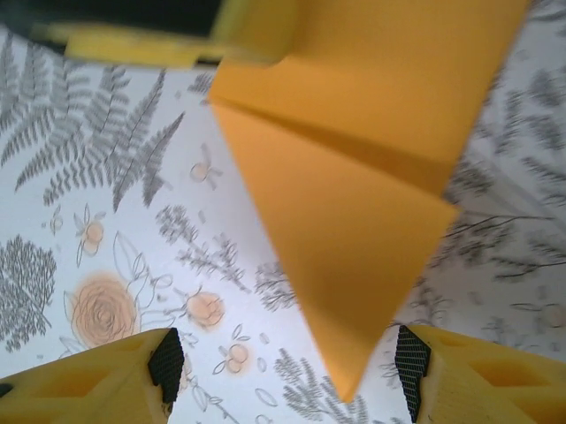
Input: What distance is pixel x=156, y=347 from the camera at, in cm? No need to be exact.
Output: 8 cm
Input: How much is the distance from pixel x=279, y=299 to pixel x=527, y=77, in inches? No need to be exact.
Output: 5 in
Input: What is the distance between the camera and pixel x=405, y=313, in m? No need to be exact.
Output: 0.14 m
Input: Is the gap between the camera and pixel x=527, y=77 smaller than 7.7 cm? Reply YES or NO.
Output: NO
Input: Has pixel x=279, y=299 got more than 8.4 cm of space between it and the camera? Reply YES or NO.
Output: YES
